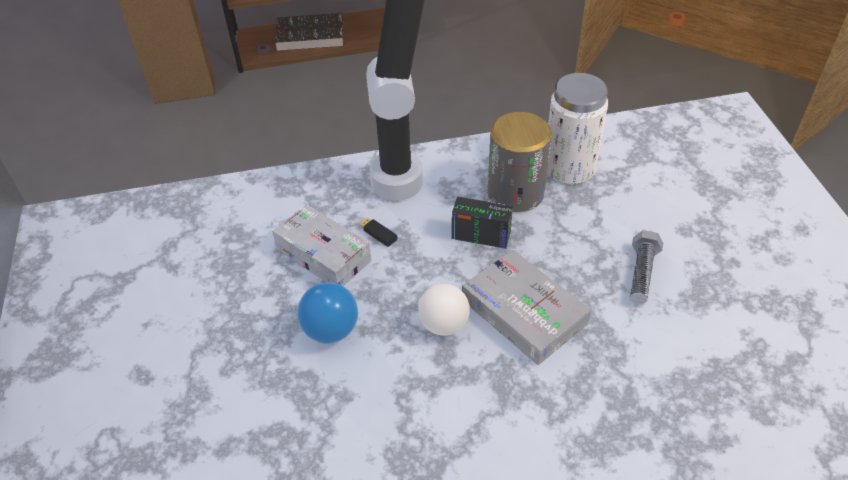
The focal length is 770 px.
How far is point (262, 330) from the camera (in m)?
0.88
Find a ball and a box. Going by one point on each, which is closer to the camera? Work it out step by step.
Ball: at (443, 309), depth ≈ 82.8 cm
Box: at (481, 222), depth ≈ 92.8 cm
Comparison: 82.8 < 92.8
Answer: ball
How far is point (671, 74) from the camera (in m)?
2.56
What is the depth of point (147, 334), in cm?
87.9
